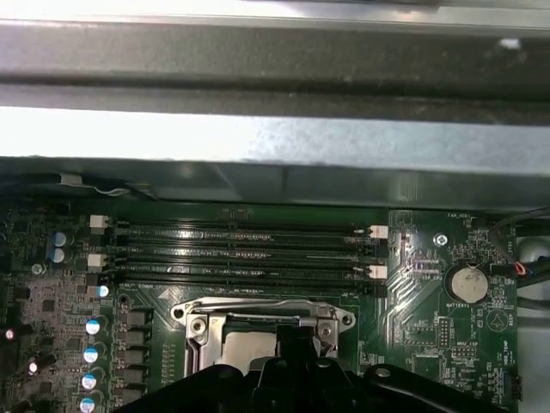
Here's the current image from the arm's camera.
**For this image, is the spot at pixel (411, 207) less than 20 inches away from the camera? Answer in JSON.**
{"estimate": true}

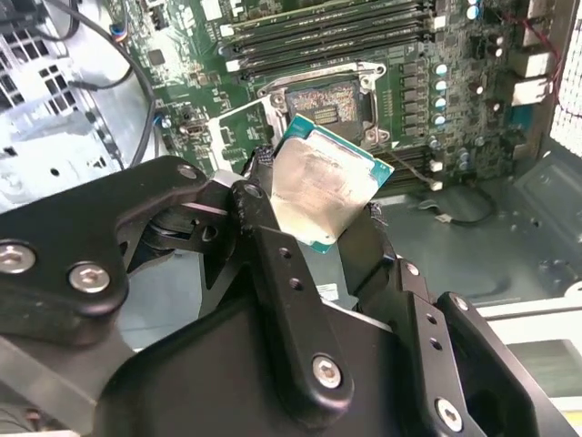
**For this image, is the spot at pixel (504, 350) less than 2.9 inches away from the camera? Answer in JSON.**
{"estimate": false}

